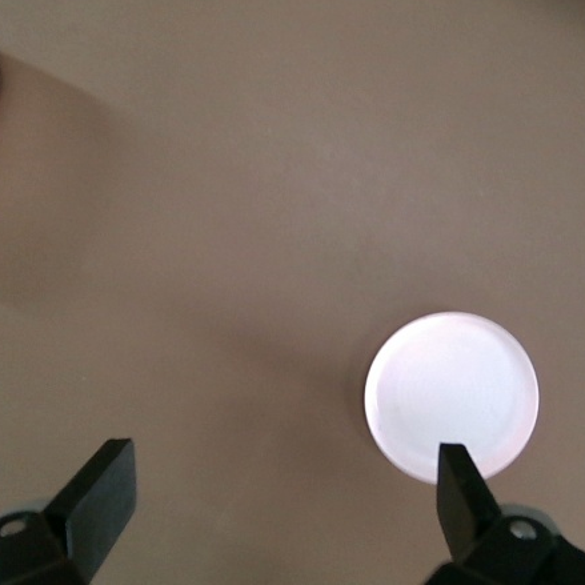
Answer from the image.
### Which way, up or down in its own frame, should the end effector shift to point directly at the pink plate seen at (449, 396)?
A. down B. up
A

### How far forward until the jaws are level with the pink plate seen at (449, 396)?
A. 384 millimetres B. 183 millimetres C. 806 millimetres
A

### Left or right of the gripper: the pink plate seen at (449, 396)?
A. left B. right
B

